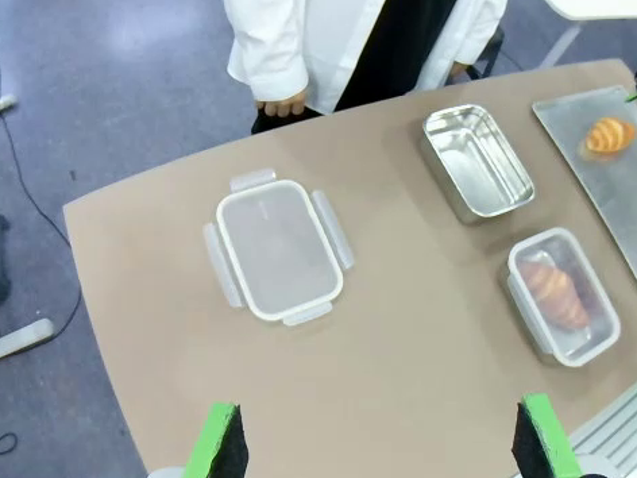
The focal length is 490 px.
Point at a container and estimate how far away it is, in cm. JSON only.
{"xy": [481, 174], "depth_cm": 76.5}
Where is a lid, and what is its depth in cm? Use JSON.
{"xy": [277, 245], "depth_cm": 63.9}
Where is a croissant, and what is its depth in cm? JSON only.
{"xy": [552, 288], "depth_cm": 68.2}
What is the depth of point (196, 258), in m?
0.611
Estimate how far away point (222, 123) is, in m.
1.662
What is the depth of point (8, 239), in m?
1.337
